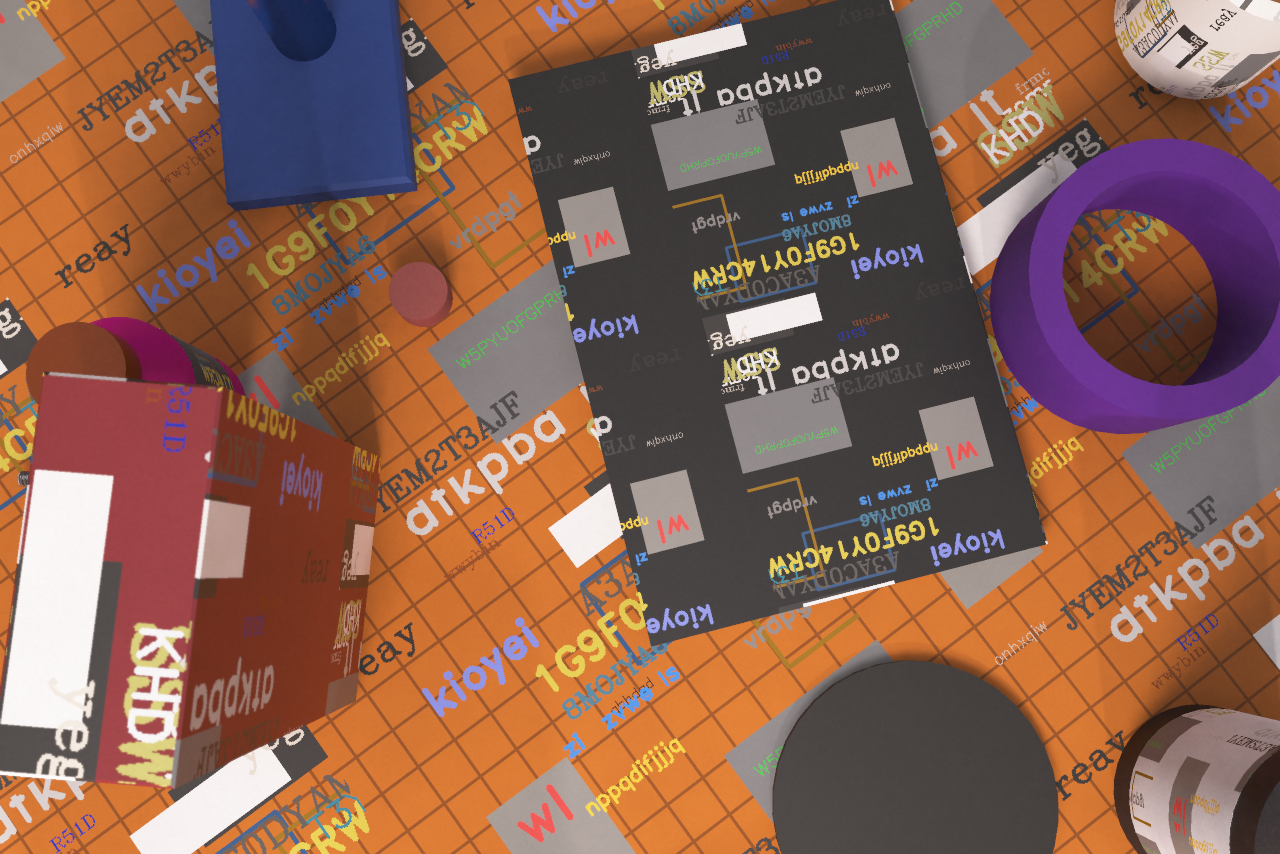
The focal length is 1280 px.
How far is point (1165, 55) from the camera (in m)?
0.472
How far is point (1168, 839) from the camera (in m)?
0.424
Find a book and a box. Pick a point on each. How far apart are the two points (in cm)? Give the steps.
Book: pixel (773, 317), depth ≈ 47.6 cm
Box: pixel (179, 582), depth ≈ 28.6 cm
Gap across the image ≈ 17.1 cm
Depth gap = 47.6 − 28.6 = 19.0 cm
Total distance = √(gap across the image² + depth gap²) = √(17.1² + 19.0²) = 25.6 cm
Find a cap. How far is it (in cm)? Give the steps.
Location: (420, 294)
Opposite edges: (399, 269), (442, 319)
Span in the image = √((442 − 399)² + (319 − 269)²) = 66 px
Physical span ≈ 2.4 cm
Distance = focal length × physical span ÷ span in the image = 1280 × 2.4 ÷ 66 = 46.5 cm
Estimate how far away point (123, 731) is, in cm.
28.2
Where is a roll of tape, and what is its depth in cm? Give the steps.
Location: (1218, 231)
Opposite edges: (1135, 142), (1135, 433)
Span in the image = 433 − 142 = 291 px
Physical span ≈ 10.3 cm
Distance = focal length × physical span ÷ span in the image = 1280 × 10.3 ÷ 291 = 45.3 cm
